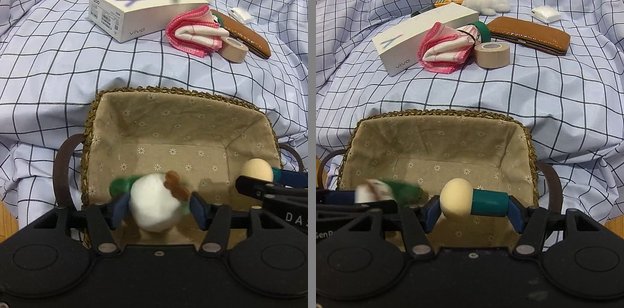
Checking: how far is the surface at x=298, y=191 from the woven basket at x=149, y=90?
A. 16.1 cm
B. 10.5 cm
A
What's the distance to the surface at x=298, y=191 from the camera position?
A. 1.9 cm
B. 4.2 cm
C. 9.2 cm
C
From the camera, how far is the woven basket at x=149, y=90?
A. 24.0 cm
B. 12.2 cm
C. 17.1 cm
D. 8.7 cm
C
